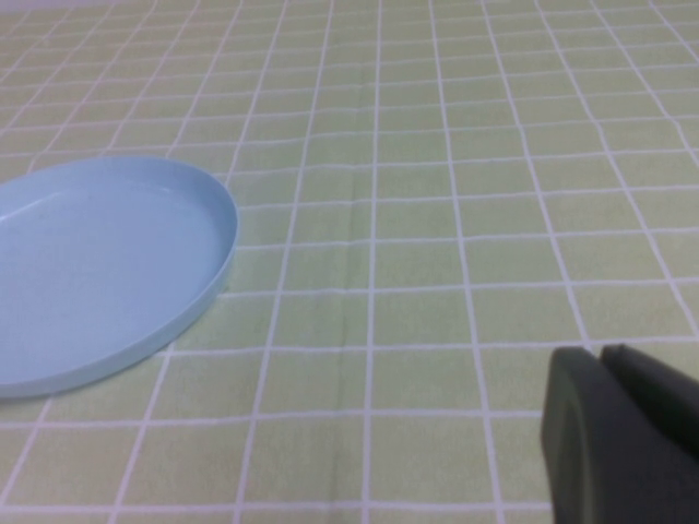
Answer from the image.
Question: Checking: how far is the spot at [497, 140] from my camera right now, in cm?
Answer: 48.2 cm

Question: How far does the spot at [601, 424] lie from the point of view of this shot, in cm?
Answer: 9.0 cm

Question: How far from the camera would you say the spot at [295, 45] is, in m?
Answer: 0.660 m

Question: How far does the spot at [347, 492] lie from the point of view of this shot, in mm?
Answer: 272 mm

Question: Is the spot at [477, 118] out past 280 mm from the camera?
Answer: Yep

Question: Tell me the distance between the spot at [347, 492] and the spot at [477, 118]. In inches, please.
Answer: 13.1 in

